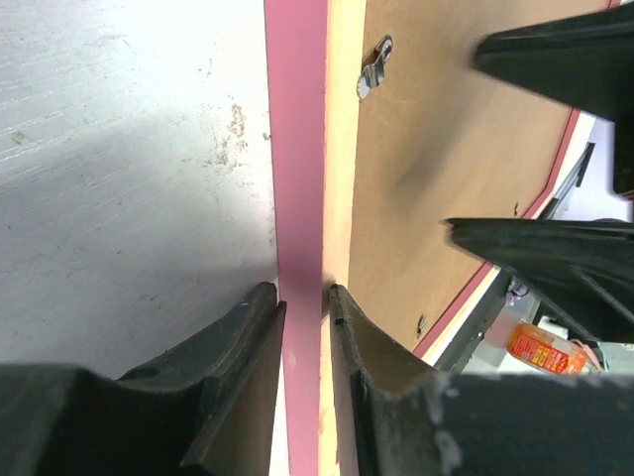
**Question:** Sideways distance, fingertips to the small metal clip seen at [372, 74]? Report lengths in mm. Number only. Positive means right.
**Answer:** 22

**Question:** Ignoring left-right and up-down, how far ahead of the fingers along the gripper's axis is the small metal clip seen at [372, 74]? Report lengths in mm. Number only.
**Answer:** 42

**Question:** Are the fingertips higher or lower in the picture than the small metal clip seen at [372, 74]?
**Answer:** lower

